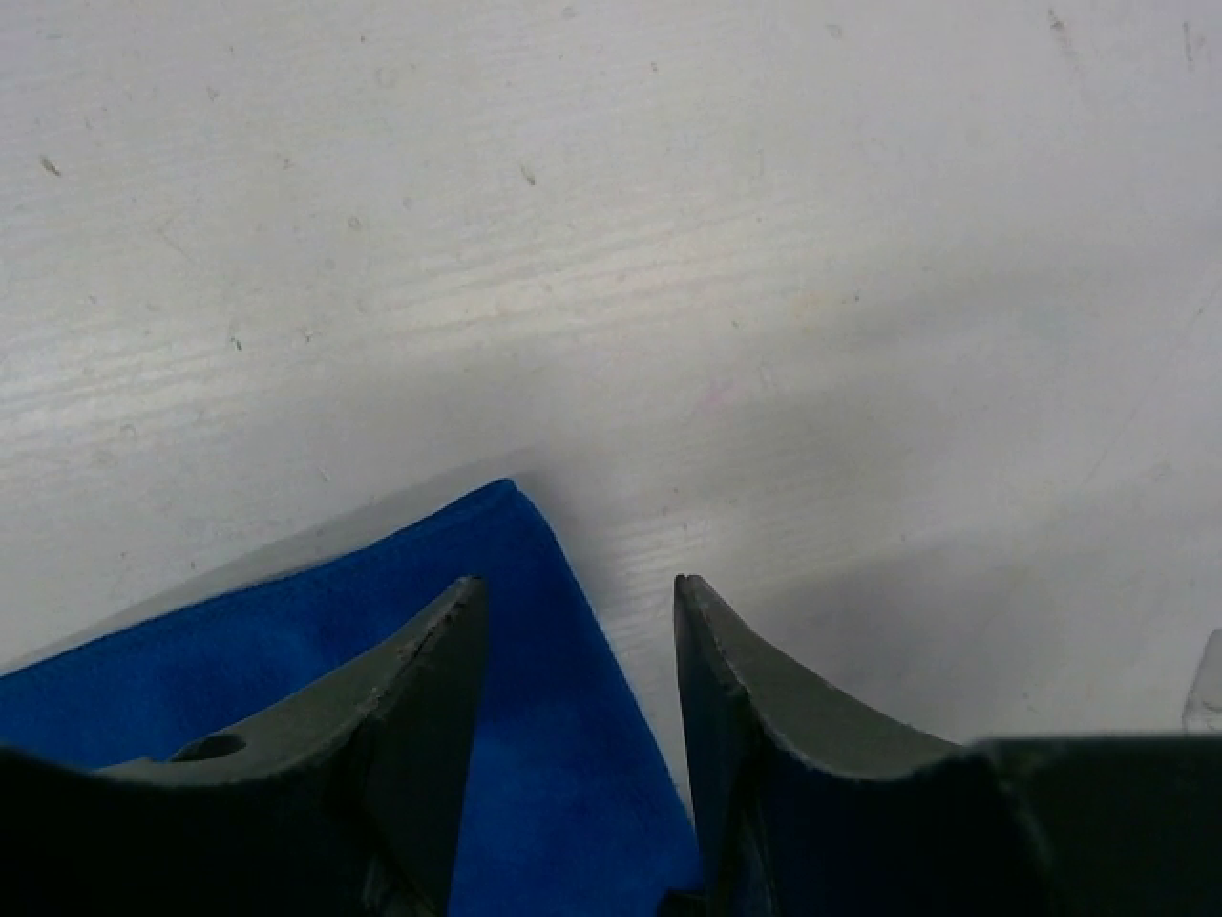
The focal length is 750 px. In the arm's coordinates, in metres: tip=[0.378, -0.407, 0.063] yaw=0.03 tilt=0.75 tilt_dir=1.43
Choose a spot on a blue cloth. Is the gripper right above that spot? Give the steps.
Blue cloth: at (575, 822)
Going straight down, the gripper lands at: (561, 539)
Error right in the image ≈ 0.004 m
Error up in the image ≈ -0.078 m
Image right, in the arm's axes = (cos(yaw), sin(yaw)) = (cos(0.03), sin(0.03)) = (1.000, 0.030)
Image up, in the arm's axes = (-sin(yaw), cos(yaw)) = (-0.030, 1.000)
Move = error right × image right + error up × image up = 0.004 × (1.000, 0.030) + (-0.078) × (-0.030, 1.000) = (0.006, -0.078) m
Goal = tip + move = (0.378, -0.407) + (0.006, -0.078) = (0.384, -0.485) m
Distance to move = √(0.006² + (-0.078)²) = 0.078 m
Lined up (within 0.02 m)? 0.078 ≥ 0.02, so no
